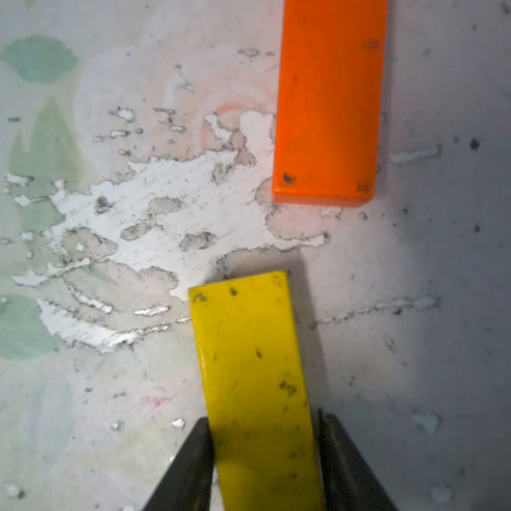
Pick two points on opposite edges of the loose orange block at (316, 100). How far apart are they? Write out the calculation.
True span ~ 2.8 cm
Endpoints: (278, 98), (380, 104)
Span in pixels = sqrt((380 - 278)**2 + (104 - 98)**2) = 102 px
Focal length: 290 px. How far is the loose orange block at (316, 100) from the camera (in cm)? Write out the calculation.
Depth = focal length * true span / span in pixels = 290 * 2.8 / 102 = 8.0 cm
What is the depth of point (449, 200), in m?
0.09
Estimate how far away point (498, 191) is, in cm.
9.1
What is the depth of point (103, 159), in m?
0.10
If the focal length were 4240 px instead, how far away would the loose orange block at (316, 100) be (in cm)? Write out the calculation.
Depth = focal length * true span / span in pixels = 4240 * 2.8 / 102 = 116.4 cm
